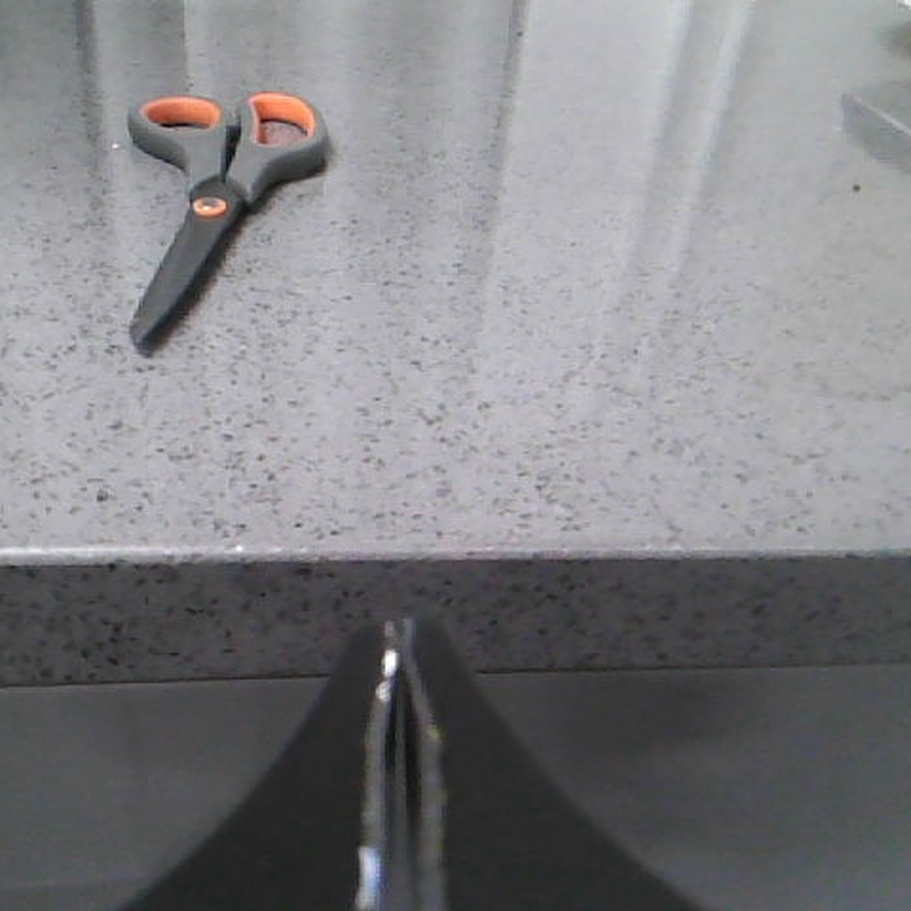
<question>How much up or down, in tool terms, separates the jaws' aim from the scissors at (232, 162)?</question>
<answer>Up 4.4 centimeters</answer>
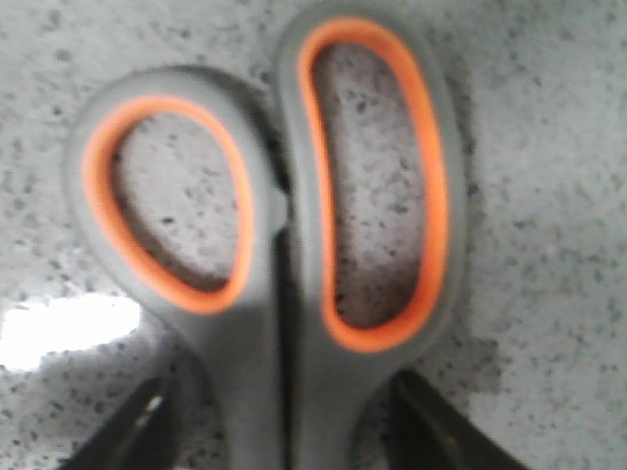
<question>How much up or down, in tool terms, separates the jaws' aim from the scissors at (230, 323)?</question>
<answer>Up 2.0 centimeters</answer>
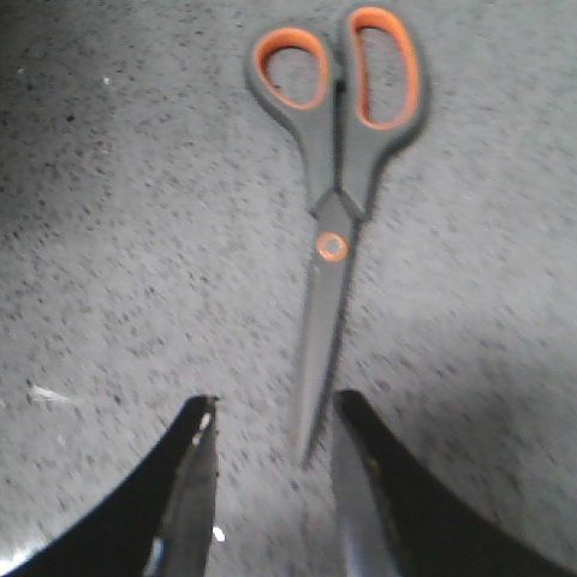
<question>How much up or down, in tool terms, separates the jaws' aim from the scissors?</question>
<answer>Up 3.5 centimeters</answer>
